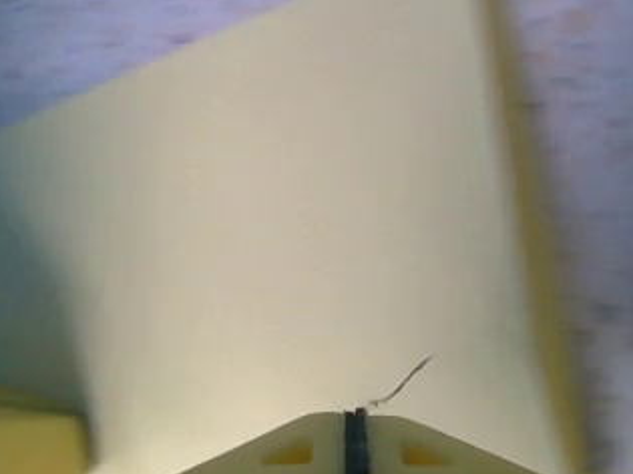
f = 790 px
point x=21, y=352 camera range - 207 millimetres
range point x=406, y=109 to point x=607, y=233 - 39 millimetres
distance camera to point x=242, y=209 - 155 millimetres
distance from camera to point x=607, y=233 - 111 millimetres
